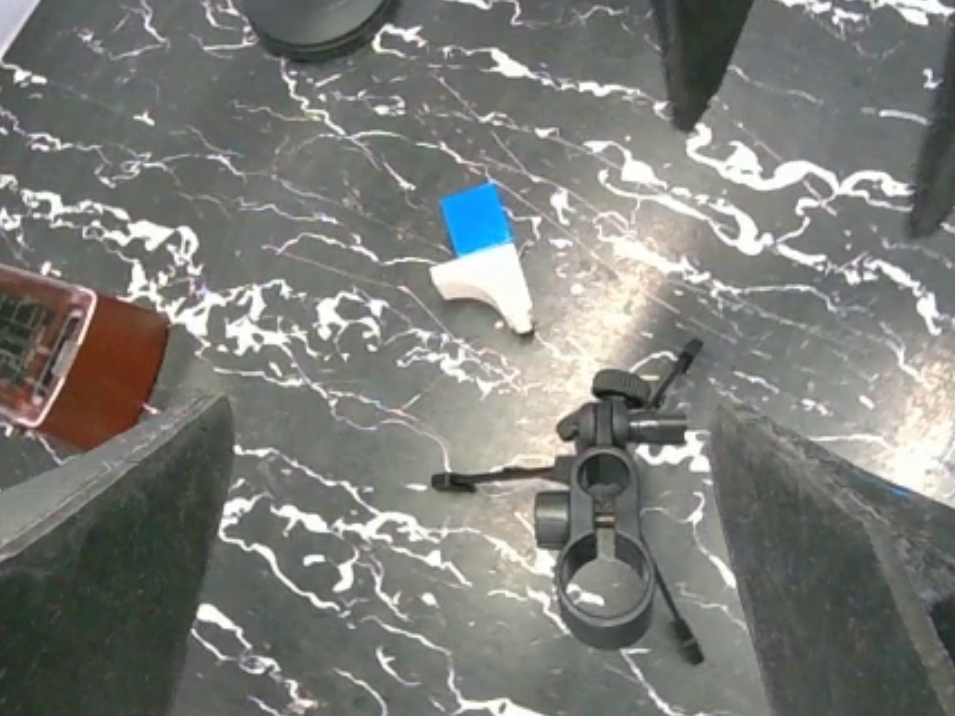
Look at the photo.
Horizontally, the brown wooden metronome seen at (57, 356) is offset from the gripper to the left.
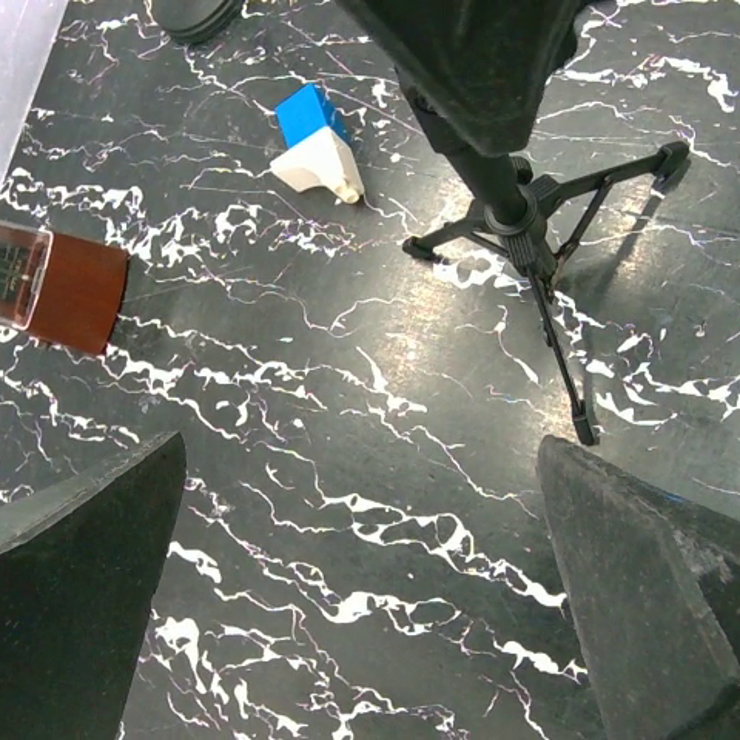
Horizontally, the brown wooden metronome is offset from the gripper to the left.
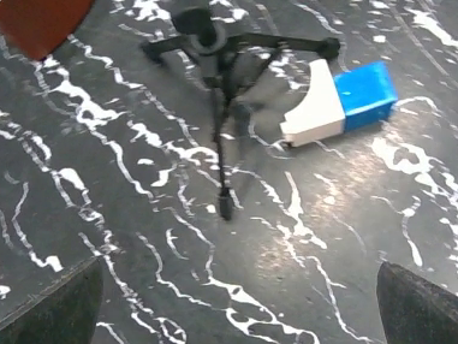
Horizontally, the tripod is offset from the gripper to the left.
